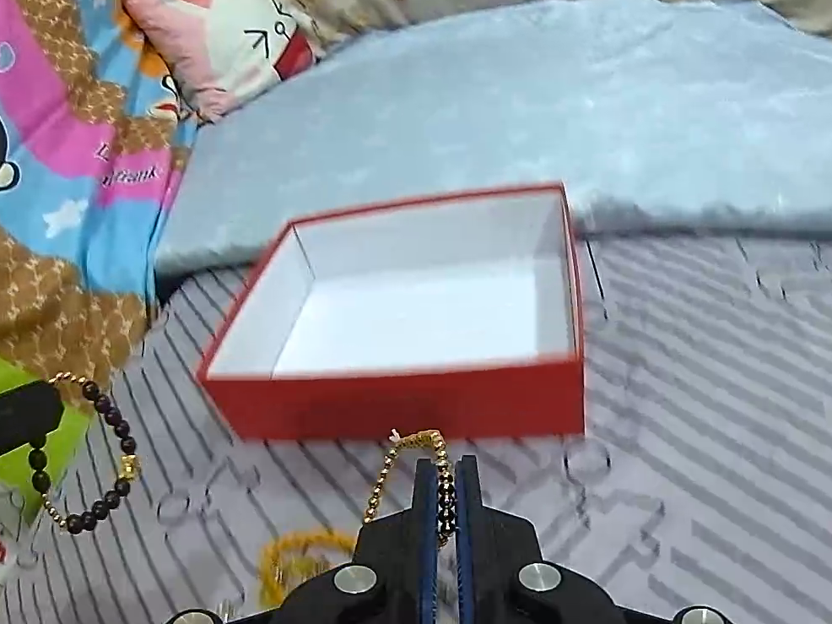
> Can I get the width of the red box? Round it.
Approx. 25 centimeters
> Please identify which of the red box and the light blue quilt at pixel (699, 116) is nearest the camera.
The red box
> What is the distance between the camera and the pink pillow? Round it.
Approx. 81 centimeters
